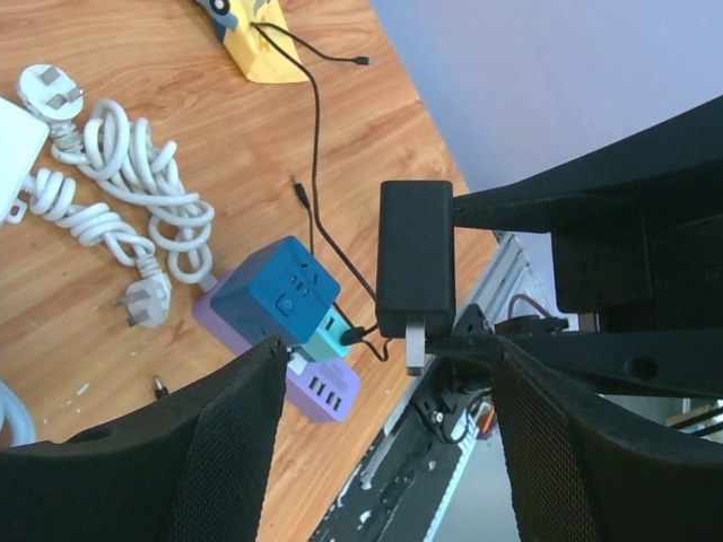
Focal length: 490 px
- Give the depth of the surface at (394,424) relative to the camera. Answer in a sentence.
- The camera sees the surface at (394,424) at a depth of 51.2 centimetres.
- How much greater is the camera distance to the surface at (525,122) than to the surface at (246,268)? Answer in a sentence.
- The extra depth of the surface at (525,122) over the surface at (246,268) is 35.3 centimetres.
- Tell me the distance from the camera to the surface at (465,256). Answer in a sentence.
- Looking through the camera, the surface at (465,256) is about 69.8 centimetres away.
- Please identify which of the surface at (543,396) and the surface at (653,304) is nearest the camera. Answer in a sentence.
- In the depth comparison of the surface at (543,396) and the surface at (653,304), the closer one is the surface at (543,396).
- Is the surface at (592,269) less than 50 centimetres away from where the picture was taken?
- yes
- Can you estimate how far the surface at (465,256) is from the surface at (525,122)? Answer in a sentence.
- The actual distance between the surface at (525,122) and the surface at (465,256) is close to 22.3 centimetres.
